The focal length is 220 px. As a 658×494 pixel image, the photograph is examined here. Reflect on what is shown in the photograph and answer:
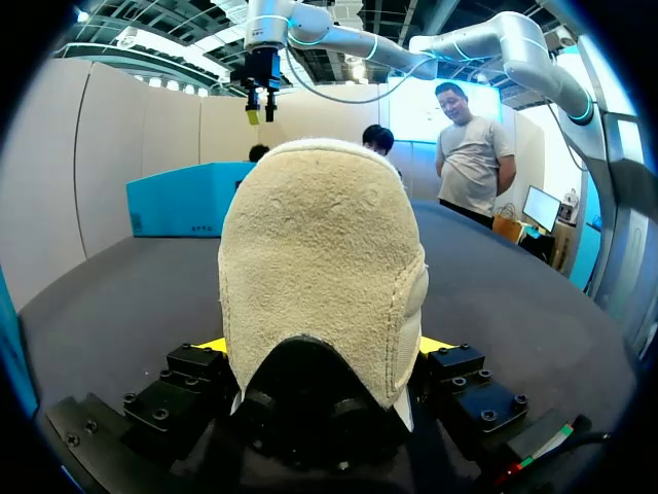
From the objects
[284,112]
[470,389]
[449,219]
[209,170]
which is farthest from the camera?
[284,112]

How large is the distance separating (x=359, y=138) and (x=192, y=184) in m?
2.054

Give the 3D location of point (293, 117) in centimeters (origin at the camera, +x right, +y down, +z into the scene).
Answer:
(-39.4, -157.0, 218.3)

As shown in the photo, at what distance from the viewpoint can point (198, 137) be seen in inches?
73.47

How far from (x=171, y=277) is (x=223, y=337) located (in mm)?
148

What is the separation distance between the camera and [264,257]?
0.062 meters

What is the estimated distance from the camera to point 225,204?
0.383 metres

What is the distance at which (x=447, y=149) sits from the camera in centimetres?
100.2

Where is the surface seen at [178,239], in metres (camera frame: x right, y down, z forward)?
(-0.304, -0.026, 0.370)

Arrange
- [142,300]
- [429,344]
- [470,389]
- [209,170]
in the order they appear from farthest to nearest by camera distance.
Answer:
[209,170] → [142,300] → [429,344] → [470,389]

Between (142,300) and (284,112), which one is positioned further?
(284,112)

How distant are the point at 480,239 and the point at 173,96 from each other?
8.398 ft

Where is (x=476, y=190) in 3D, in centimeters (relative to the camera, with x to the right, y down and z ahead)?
(74.5, -30.4, 86.8)

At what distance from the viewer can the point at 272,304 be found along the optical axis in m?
0.060

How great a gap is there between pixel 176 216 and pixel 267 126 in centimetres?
251.6

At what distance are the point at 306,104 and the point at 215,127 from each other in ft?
3.570

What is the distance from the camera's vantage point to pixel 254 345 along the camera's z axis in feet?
0.197

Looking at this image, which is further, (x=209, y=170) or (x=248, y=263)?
(x=209, y=170)

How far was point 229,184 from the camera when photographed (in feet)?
1.278

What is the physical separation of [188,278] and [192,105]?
247.9 centimetres

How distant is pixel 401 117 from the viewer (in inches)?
63.64

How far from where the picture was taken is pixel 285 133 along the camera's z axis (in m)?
2.277

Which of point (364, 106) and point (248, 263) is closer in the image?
point (248, 263)
